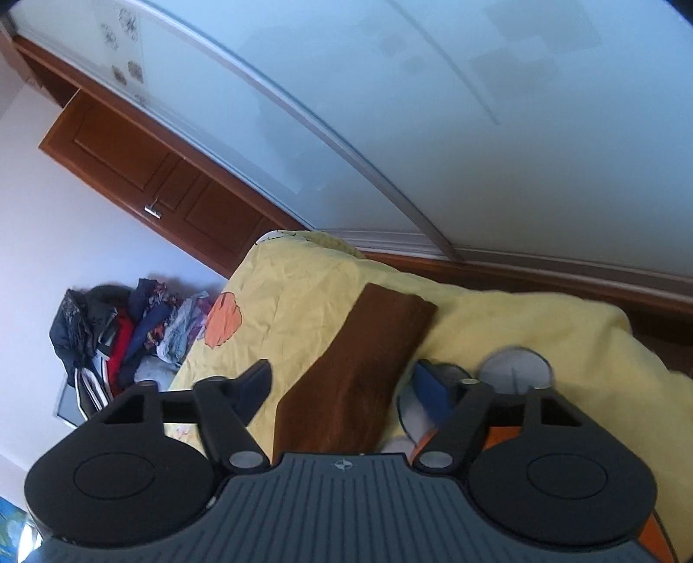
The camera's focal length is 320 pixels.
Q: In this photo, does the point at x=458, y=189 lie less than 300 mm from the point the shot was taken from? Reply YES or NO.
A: NO.
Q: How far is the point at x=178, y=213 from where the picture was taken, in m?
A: 2.057 m.
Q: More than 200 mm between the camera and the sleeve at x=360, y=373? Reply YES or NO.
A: NO.
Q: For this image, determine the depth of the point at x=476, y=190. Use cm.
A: 47.5 cm.
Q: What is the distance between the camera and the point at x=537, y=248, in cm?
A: 52.5 cm.
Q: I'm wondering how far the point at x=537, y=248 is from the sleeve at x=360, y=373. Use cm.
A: 51.6 cm.
